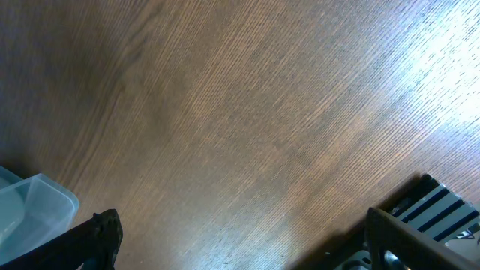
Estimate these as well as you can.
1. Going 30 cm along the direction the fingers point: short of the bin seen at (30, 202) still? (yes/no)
no
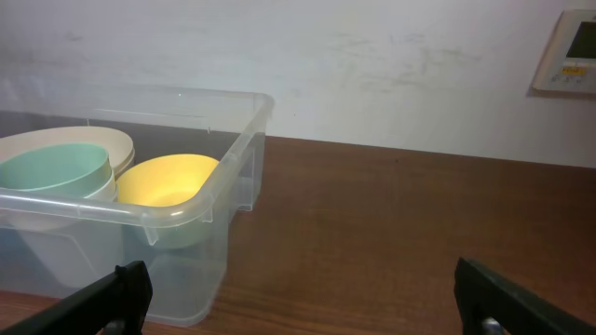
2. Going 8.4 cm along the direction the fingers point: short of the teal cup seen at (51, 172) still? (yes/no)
yes
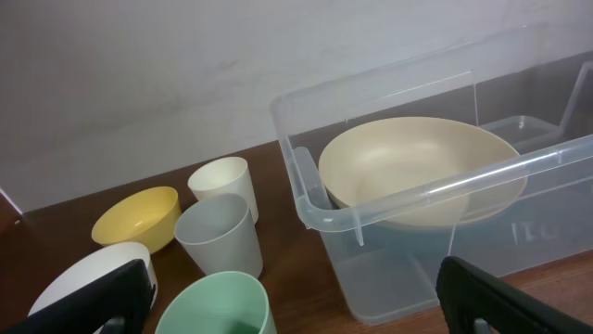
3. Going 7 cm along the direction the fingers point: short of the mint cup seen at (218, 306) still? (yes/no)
yes
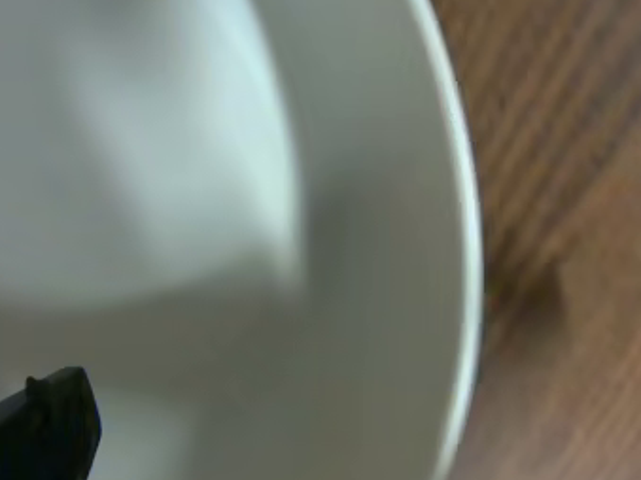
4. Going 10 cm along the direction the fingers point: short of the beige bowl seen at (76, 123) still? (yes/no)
no
